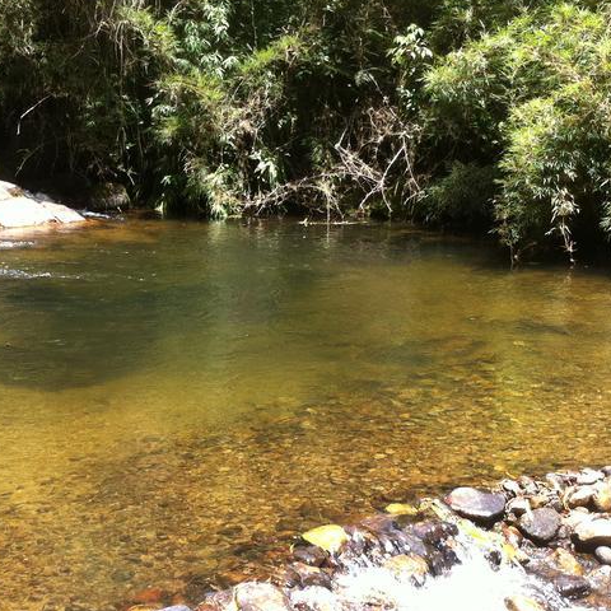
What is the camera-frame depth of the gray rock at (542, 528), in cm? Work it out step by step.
Edges: (517, 524), (561, 524)
Real size parallel to the image plane ≈ 23.0 cm
Size in the image = 561 − 517 = 44 px
Focal length ≈ 870 px
Distance = focal length × real size ÷ size in the image = 870 × 23.0 ÷ 44 = 454.8 cm
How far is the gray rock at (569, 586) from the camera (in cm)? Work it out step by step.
Edges: (551, 584), (592, 588)
Real size parallel to the image plane ≈ 19.5 cm
Size in the image = √((592 − 551)² + (588 − 584)²) = 41 px
Distance = focal length × real size ÷ size in the image = 870 × 19.5 ÷ 41 = 413.8 cm
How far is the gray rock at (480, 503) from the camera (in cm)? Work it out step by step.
Edges: (445, 500), (505, 510)
Real size parallel to the image plane ≈ 32.9 cm
Size in the image = √((505 − 445)² + (510 − 500)²) = 61 px
Distance = focal length × real size ÷ size in the image = 870 × 32.9 ÷ 61 = 469.2 cm
